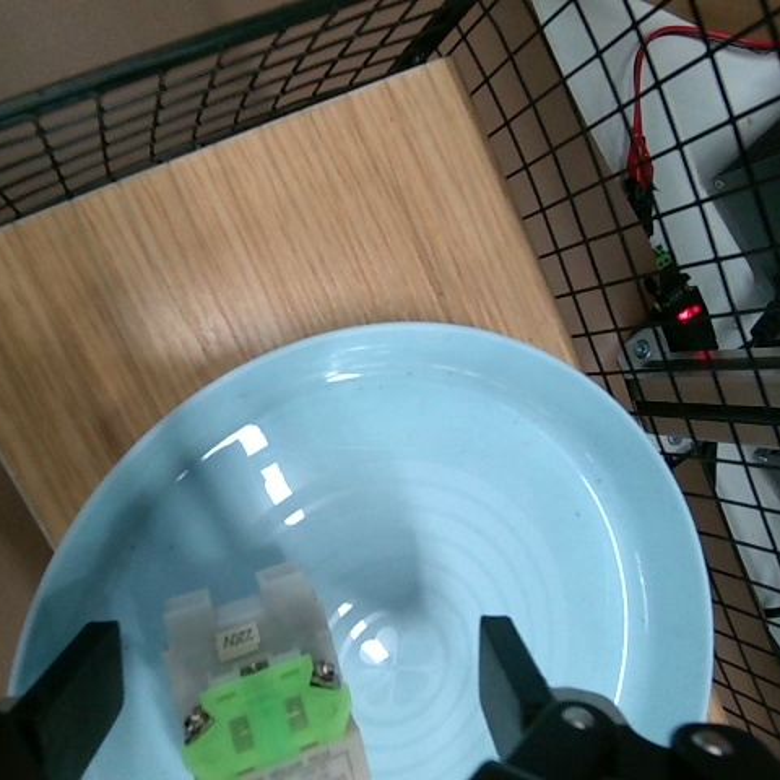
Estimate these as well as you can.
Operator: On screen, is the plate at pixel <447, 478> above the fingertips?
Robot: Yes
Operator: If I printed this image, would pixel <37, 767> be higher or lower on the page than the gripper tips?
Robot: Lower
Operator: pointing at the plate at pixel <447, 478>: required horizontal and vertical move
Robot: Right: 1.6 in and up: 1.5 in
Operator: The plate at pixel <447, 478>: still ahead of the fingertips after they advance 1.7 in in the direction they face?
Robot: No
